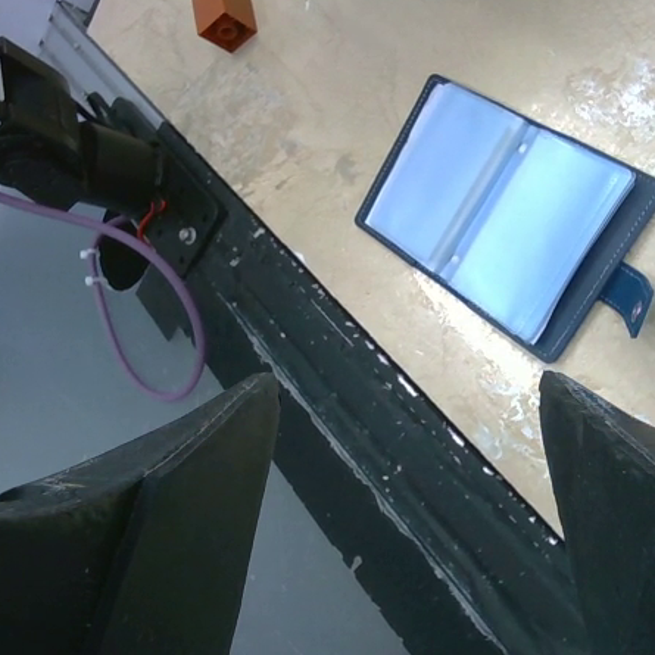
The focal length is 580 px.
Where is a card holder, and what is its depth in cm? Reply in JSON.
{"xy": [436, 237], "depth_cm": 33.0}
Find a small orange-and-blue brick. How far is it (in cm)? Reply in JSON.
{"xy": [224, 9], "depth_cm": 41.6}
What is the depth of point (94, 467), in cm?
8.6
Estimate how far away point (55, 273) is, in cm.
57.1
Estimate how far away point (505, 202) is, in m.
0.306
